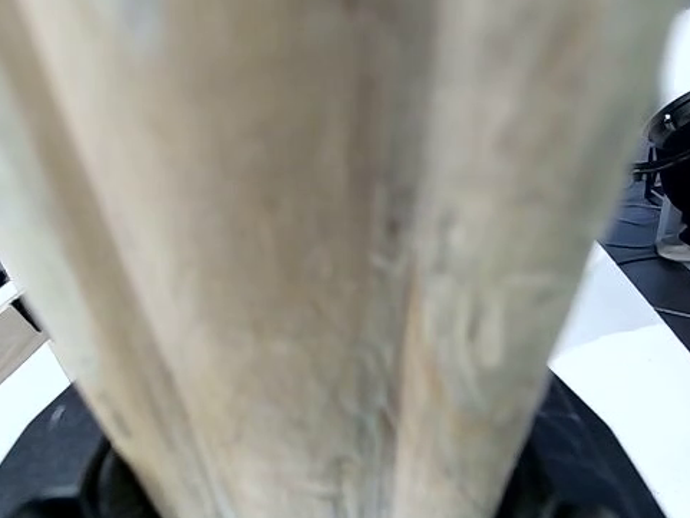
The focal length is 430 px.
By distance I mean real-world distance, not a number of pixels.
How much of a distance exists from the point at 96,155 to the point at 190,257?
0.02 metres

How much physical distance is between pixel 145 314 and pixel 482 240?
1.84 inches

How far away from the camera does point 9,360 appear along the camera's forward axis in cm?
36.7

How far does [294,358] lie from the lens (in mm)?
60

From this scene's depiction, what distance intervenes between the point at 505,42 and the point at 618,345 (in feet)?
0.96

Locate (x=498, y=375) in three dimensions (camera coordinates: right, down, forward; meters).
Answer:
(0.021, 0.016, 0.060)

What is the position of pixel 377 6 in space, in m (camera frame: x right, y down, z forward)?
(0.004, -0.030, 0.052)

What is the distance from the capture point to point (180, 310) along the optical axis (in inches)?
2.34

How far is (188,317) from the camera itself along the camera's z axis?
5.9 centimetres

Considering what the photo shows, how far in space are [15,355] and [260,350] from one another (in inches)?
16.63

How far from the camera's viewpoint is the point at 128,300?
6.0 centimetres

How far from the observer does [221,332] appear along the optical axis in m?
0.06

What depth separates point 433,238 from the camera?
5.7 centimetres

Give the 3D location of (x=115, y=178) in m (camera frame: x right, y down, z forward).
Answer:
(-0.030, -0.011, 0.057)

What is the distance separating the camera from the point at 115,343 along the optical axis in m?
0.06

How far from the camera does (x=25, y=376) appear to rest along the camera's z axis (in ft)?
1.14

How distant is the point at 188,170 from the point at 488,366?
1.87 inches
